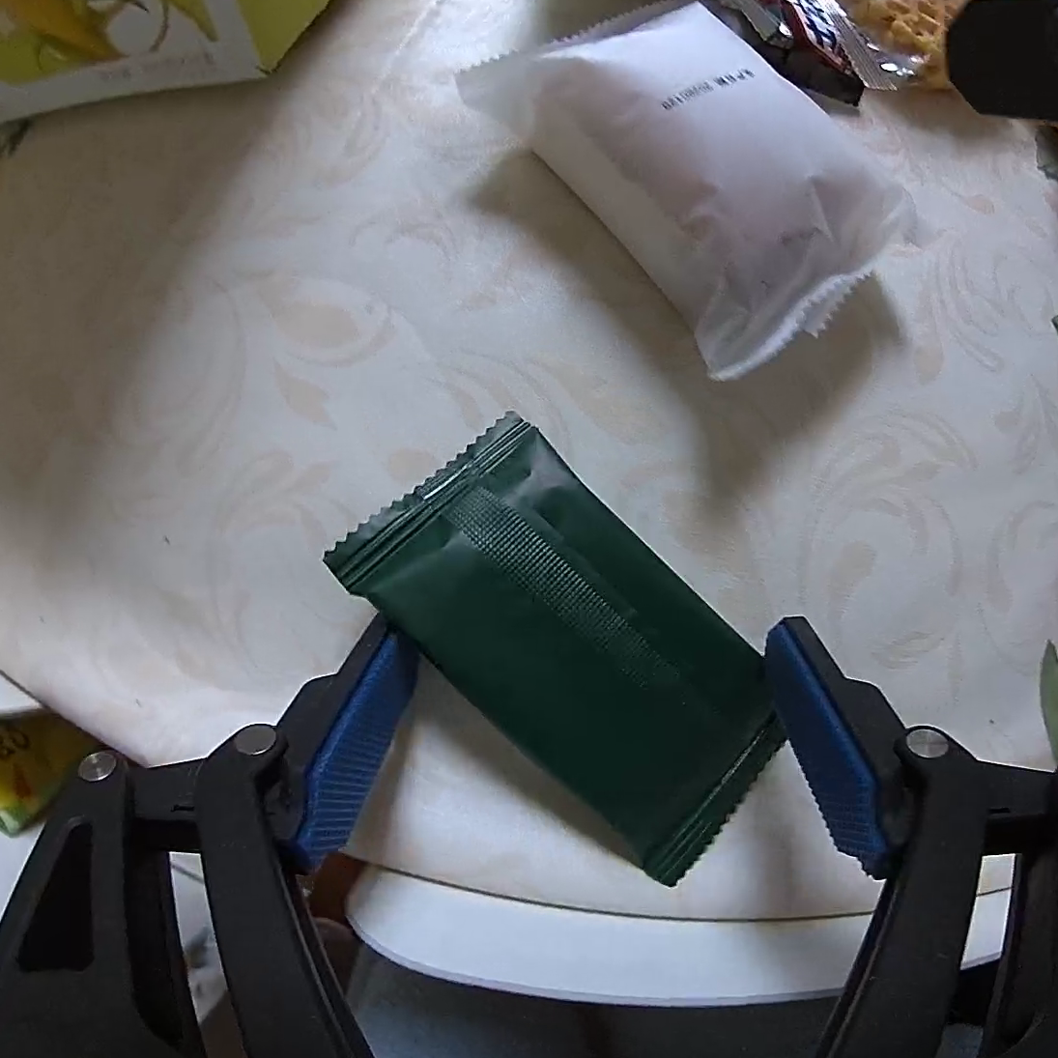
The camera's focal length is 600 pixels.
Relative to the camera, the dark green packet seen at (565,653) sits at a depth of 11.1 cm.
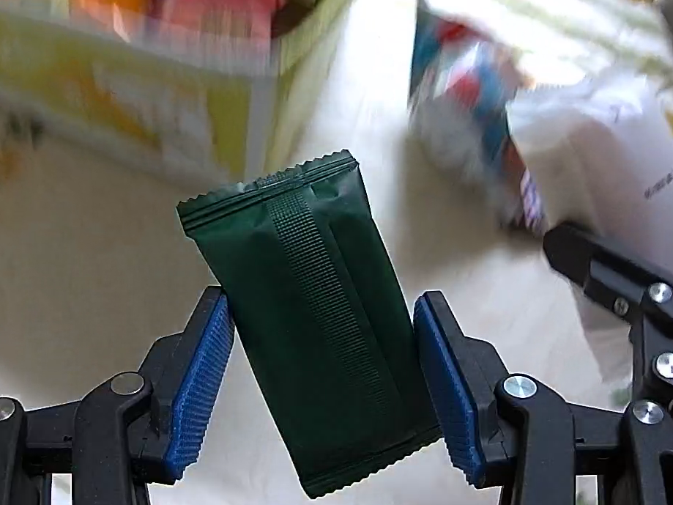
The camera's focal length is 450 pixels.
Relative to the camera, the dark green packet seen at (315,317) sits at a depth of 10.9 cm.
